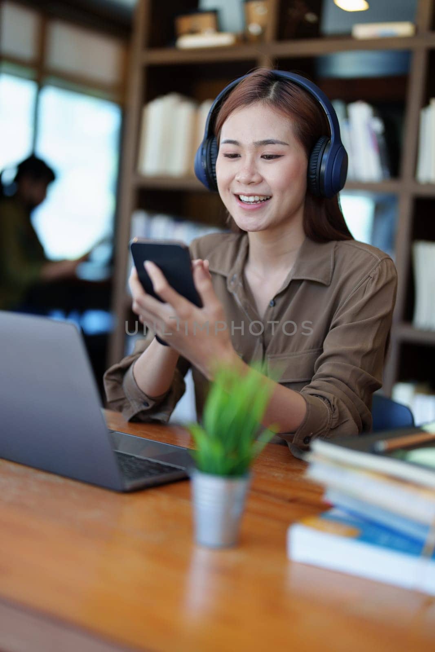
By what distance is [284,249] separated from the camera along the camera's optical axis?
5.45 feet

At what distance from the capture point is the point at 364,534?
0.75 m

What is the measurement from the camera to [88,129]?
583 centimetres

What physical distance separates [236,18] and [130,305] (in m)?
1.51

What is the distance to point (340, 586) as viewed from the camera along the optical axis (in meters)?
0.70

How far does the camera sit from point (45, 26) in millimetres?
5297

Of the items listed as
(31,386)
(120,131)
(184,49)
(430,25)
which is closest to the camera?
(31,386)

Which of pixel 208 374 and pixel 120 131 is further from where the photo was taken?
pixel 120 131

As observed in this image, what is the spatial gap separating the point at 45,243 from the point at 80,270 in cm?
33

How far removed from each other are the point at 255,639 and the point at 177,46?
9.24 ft

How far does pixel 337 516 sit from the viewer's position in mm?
806

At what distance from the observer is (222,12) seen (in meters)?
3.40

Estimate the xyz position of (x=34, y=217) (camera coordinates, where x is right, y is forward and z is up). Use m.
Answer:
(-1.26, 4.89, 0.74)

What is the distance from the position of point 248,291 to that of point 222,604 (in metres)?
1.08

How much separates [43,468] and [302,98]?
965 millimetres

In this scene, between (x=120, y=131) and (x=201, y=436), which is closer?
(x=201, y=436)

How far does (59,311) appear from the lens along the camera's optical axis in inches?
209

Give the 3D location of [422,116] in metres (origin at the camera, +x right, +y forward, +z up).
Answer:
(0.71, 2.49, 0.73)

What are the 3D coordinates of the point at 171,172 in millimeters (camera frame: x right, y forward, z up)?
(-198, 3041, 653)

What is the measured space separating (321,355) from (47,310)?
3971mm

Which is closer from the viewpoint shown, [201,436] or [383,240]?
[201,436]

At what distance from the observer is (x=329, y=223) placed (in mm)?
1652

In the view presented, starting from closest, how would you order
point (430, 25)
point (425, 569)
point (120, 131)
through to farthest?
1. point (425, 569)
2. point (430, 25)
3. point (120, 131)
